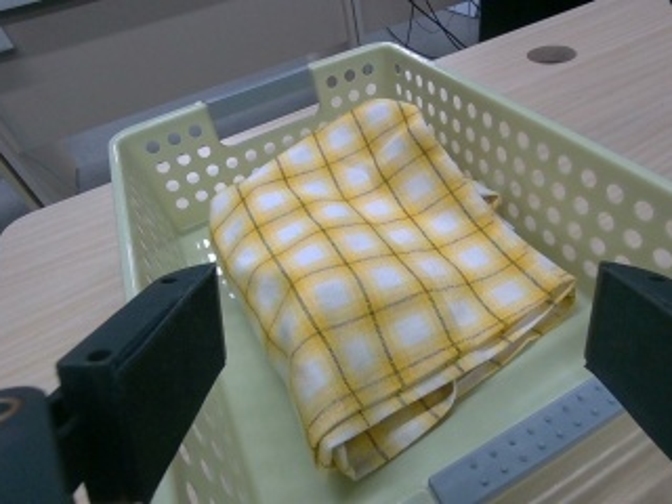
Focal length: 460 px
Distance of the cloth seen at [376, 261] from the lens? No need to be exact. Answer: 23 centimetres
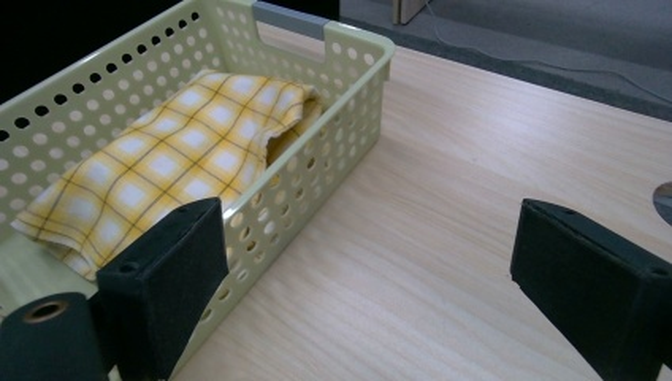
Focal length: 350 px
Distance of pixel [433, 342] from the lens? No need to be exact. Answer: 20 centimetres
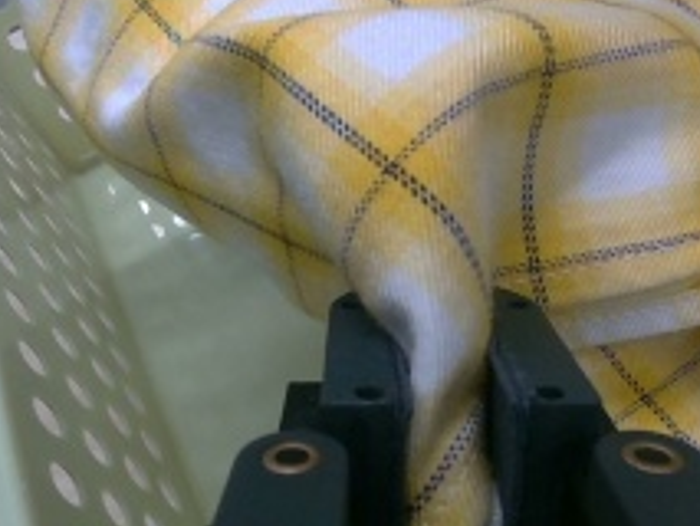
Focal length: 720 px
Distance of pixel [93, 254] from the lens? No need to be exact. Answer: 24 centimetres
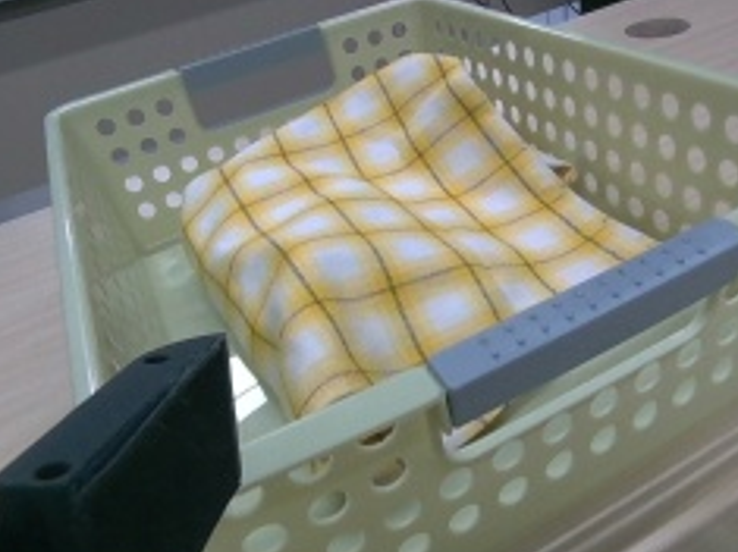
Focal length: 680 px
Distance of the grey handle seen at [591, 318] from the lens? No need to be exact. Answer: 13 centimetres
